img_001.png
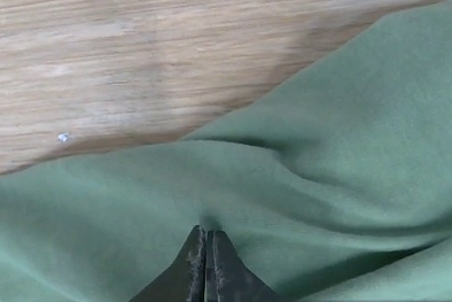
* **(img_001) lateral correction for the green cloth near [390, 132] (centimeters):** 5.4 right
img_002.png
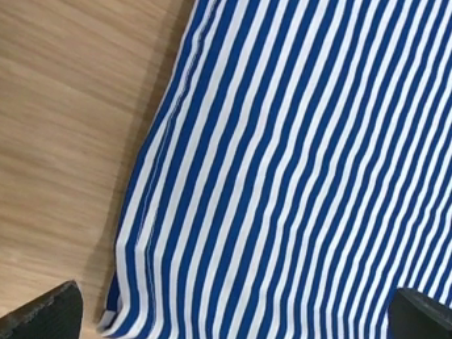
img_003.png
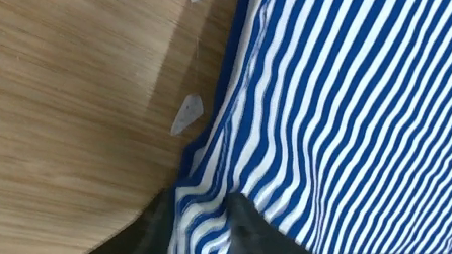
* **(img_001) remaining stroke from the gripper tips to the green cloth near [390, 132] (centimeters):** 1.3
